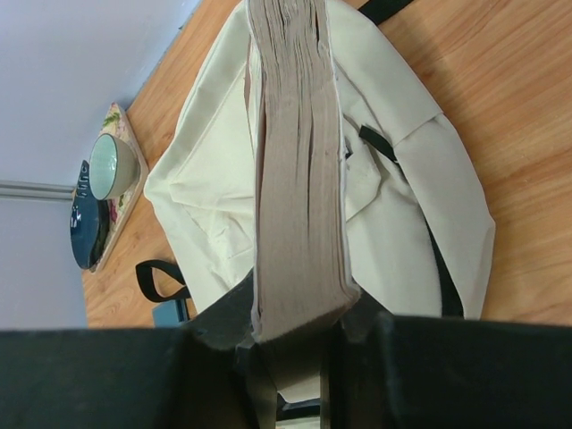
From the camera, pixel <472, 117> is more distant than pixel <88, 390> by 25.7 cm.
Pixel <66, 289> sits deeper in the scene than pixel <402, 122>, by 58.9 cm.
Between pixel <508, 18> and pixel <47, 36>, the one more in the foreground is pixel <508, 18>.
